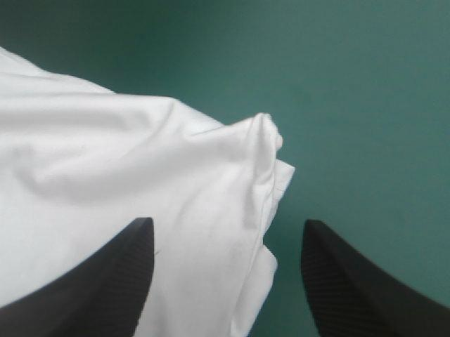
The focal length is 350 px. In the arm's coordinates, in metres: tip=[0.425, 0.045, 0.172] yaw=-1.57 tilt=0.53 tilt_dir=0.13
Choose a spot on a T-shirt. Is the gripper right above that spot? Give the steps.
T-shirt: pixel (105, 154)
Going straight down, the gripper lands at: (235, 231)
Error right in the picture ≈ -0.083 m
Error up in the picture ≈ 0.045 m
Picture right, in the arm's axes = (cos(yaw), sin(yaw)) = (cos(-1.57), sin(-1.57)) = (0.001, -1.000)
Picture up, in the arm's axes = (-sin(yaw), cos(yaw)) = (1.000, 0.001)
Move = error right · picture right + error up · picture up = -0.083 · (0.001, -1.000) + 0.045 · (1.000, 0.001) = (0.045, 0.083) m
Target = tip + move = (0.425, 0.045) + (0.045, 0.083) = (0.470, 0.128) m
Distance to move = √(0.045² + 0.083²) = 0.094 m
Lined up (within 0.02 m)? 0.094 ≥ 0.02, so no
